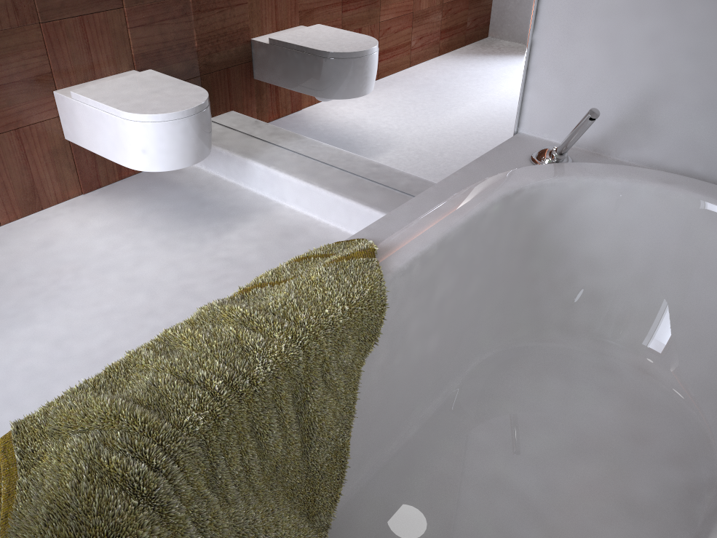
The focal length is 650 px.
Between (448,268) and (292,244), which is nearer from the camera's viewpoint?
(448,268)

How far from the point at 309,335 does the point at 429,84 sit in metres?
1.21

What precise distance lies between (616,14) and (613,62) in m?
0.12

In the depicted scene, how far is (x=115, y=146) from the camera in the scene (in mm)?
2134

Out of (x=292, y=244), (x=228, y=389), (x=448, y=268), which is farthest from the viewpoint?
(x=292, y=244)

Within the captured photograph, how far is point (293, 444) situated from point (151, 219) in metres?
1.50

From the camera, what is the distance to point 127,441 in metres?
0.83

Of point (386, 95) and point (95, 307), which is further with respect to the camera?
point (386, 95)

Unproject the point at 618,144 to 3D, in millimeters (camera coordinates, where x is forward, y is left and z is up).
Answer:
(1722, -694, 333)

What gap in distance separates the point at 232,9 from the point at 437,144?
98cm

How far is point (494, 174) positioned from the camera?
65.1 inches

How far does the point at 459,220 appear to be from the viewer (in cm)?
139

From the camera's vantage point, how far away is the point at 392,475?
1334mm

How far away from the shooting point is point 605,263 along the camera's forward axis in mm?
1647

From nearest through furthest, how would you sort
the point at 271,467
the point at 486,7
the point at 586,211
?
the point at 271,467 < the point at 586,211 < the point at 486,7

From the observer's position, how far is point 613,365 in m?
1.62

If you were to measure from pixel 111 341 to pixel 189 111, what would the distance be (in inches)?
30.3

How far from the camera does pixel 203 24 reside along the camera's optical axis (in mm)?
2542

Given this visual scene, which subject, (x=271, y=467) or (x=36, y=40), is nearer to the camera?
(x=271, y=467)

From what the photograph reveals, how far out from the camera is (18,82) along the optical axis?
2145mm

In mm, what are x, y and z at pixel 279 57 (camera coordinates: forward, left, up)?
(2354, 287, 771)

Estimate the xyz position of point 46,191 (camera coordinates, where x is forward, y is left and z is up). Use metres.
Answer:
(2.36, 1.14, 0.29)

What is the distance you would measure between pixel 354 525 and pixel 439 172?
1225mm
